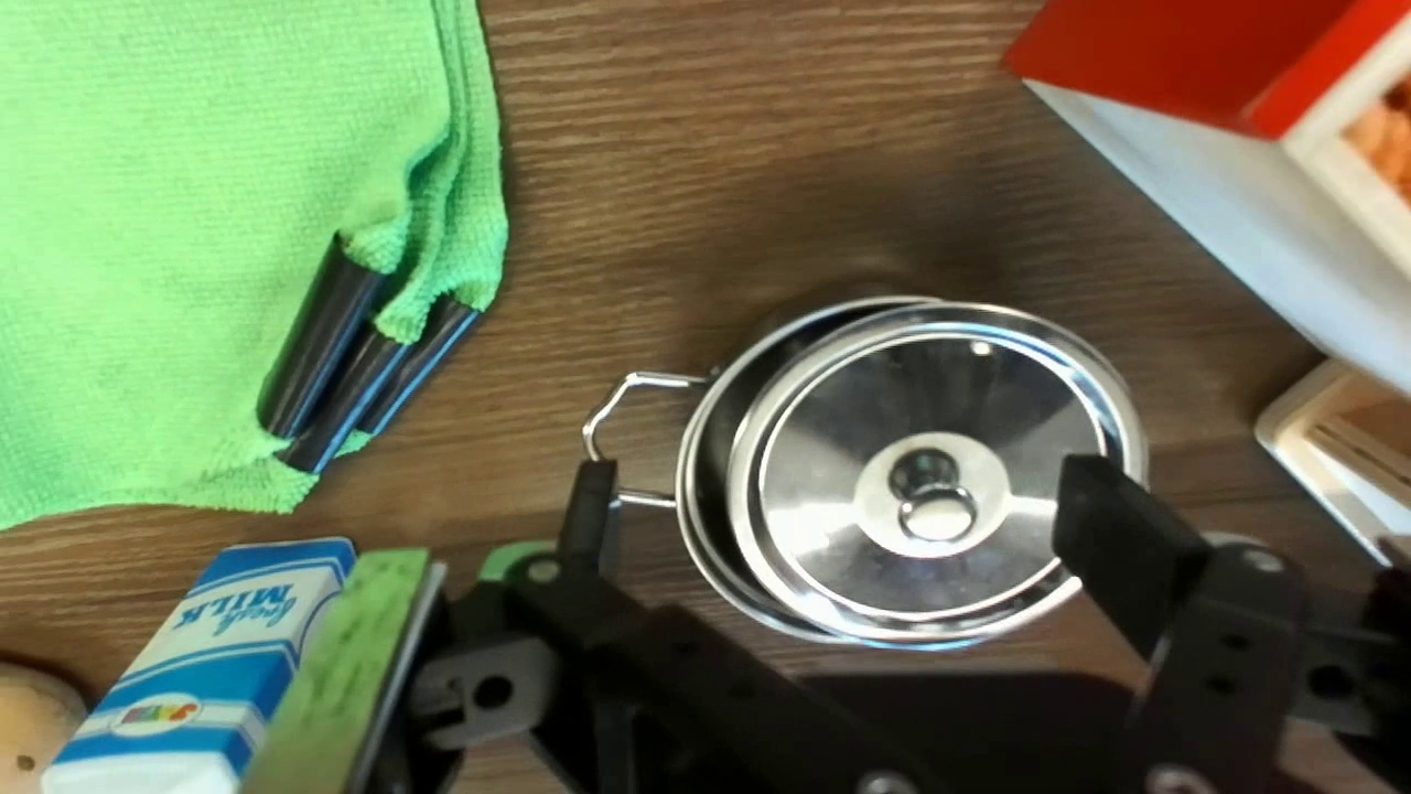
Would you mind estimating how wide the lid is? Use a full sentence.
The real-world width of the lid is close to 9.3 centimeters.
